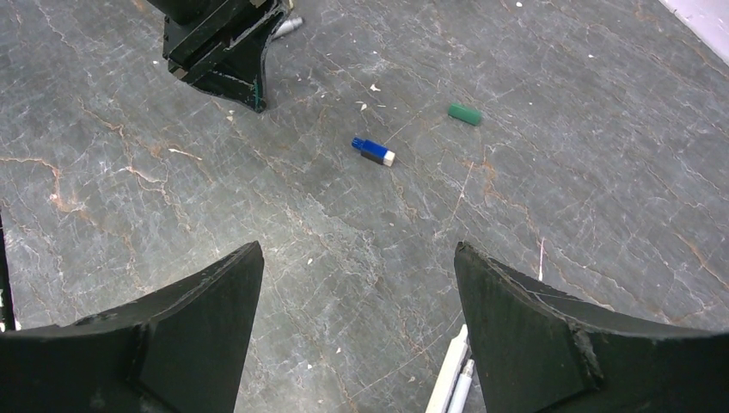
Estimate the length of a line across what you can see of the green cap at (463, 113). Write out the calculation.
True span: about 3.2 cm
Endpoints: (449, 108), (481, 120)
Span in the image = sqrt((481 - 449)^2 + (120 - 108)^2) = 34 px
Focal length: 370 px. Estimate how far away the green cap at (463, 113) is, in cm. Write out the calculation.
Depth = focal length * true span / span in the image = 370 * 3.2 / 34 = 34.8 cm
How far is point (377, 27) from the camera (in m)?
0.399
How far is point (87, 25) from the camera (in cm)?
39.7
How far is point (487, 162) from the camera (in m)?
0.340
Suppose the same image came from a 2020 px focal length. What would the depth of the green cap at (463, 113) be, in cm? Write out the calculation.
Depth = focal length * true span / span in the image = 2020 * 3.2 / 34 = 190.1 cm
